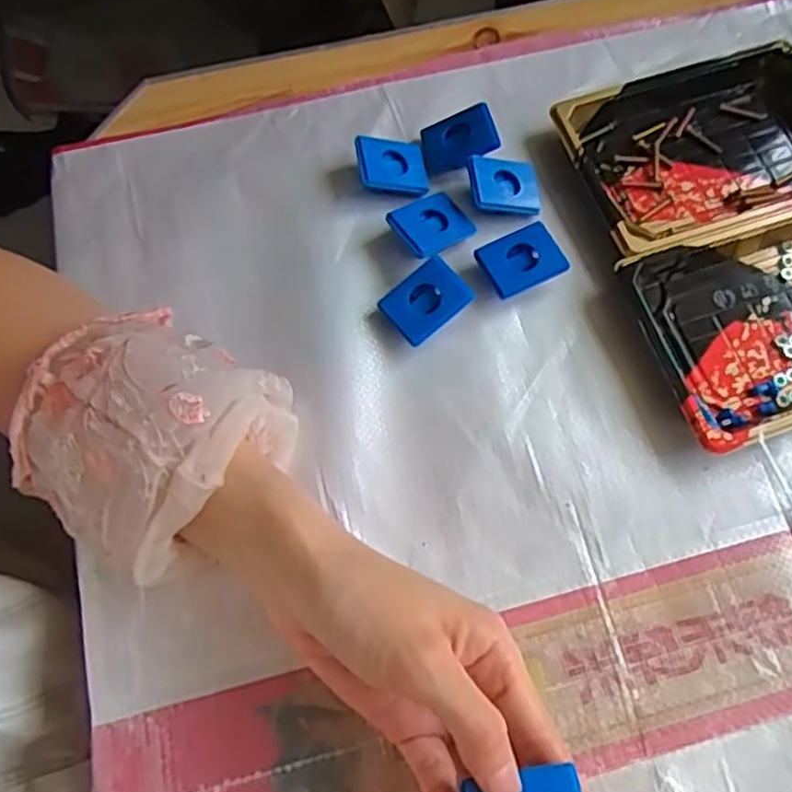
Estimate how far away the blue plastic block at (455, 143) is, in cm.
44.2
